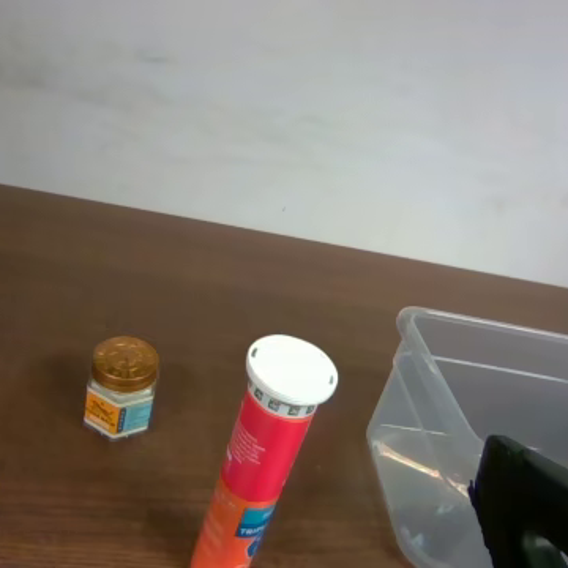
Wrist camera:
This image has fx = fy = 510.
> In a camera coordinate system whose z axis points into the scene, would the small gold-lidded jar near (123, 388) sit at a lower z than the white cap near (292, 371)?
no
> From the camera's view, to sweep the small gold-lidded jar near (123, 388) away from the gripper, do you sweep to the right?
no
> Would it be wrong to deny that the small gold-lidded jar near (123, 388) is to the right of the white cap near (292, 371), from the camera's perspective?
no
